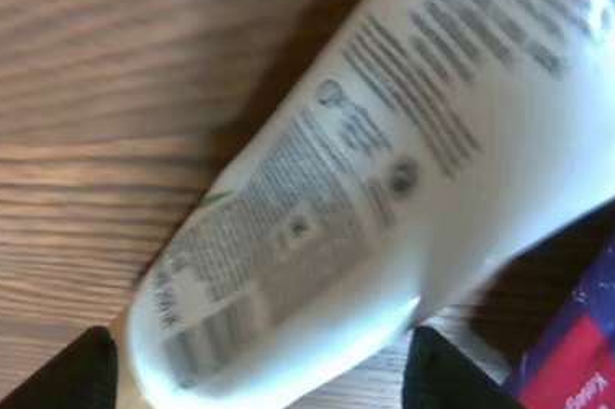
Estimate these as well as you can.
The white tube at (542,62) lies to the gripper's right.
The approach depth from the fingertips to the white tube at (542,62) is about 0.5 in.
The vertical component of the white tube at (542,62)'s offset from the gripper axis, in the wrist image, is 2.0 in up.
